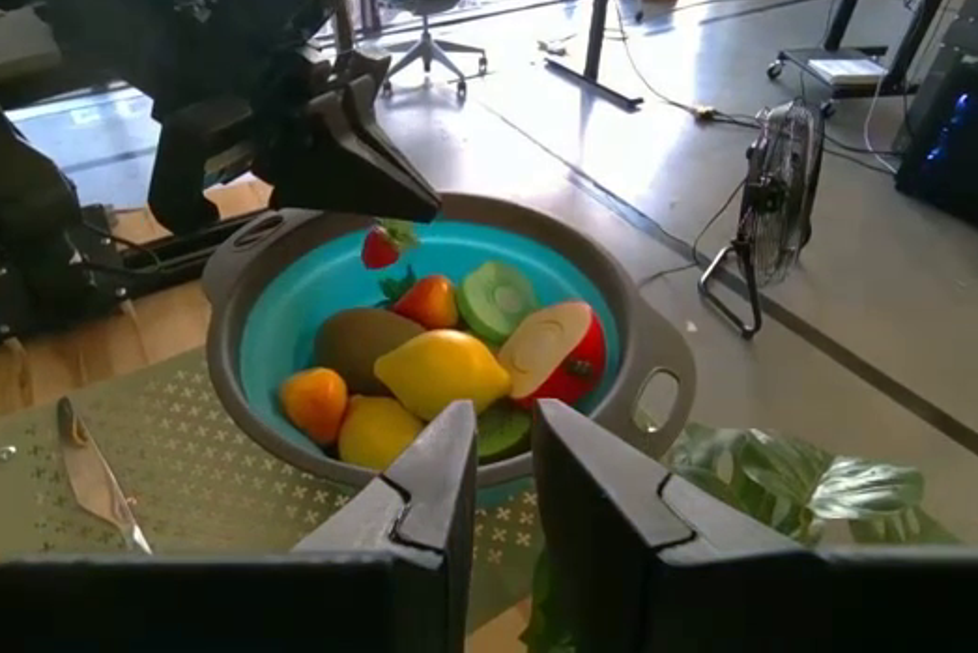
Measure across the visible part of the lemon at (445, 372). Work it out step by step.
Physical size ~ 4.6 cm
Edges: (403, 403), (484, 346)
Apparent size = sqrt((484 - 403)**2 + (403 - 346)**2) = 99 px
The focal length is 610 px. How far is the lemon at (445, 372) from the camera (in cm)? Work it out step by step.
Depth = focal length * physical size / apparent size = 610 * 4.6 / 99 = 28.3 cm
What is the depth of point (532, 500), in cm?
29.5
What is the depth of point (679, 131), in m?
2.876
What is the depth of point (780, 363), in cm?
172.7
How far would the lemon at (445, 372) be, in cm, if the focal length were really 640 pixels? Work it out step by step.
Depth = focal length * physical size / apparent size = 640 * 4.6 / 99 = 29.7 cm
